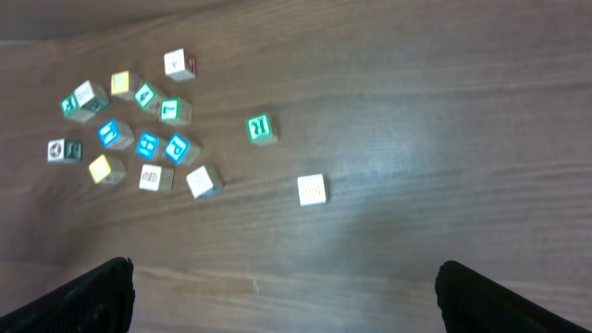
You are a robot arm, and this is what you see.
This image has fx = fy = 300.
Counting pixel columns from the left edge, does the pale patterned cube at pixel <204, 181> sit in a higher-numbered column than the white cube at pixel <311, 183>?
no
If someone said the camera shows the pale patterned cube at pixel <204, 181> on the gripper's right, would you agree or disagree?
disagree
